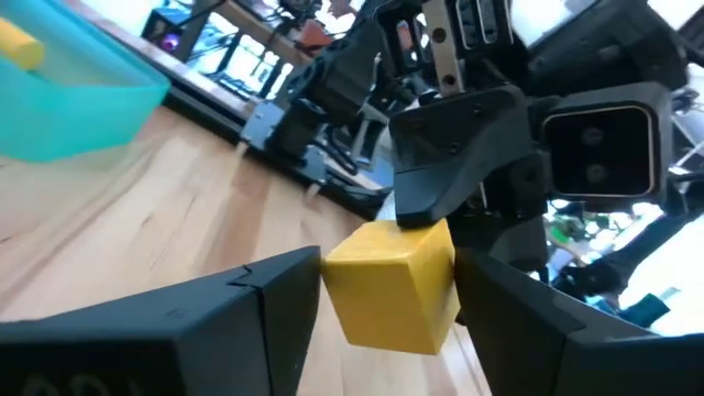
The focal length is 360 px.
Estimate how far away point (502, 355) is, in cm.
7.7
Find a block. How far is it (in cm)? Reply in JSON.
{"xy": [389, 267], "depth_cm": 9.5}
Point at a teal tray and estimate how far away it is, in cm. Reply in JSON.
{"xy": [79, 105], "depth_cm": 23.7}
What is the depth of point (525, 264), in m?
0.167
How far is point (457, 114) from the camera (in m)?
0.154
